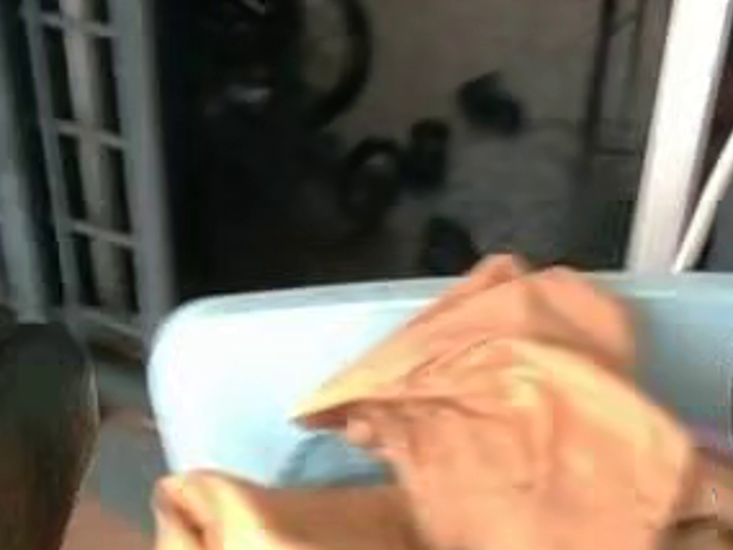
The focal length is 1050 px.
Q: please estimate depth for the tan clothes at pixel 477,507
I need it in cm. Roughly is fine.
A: It's about 46cm away.
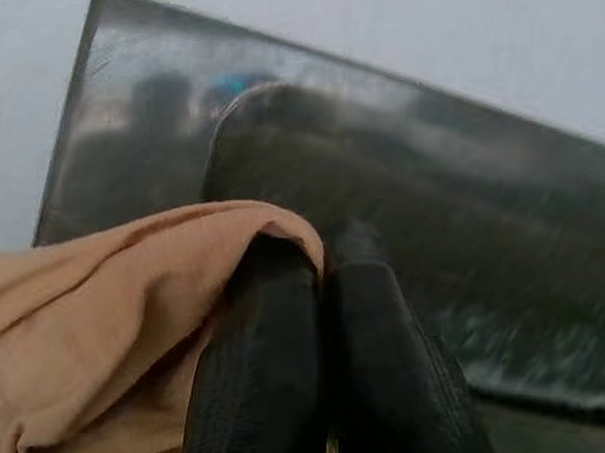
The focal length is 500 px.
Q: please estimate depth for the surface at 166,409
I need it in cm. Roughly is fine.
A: It's about 9cm away.
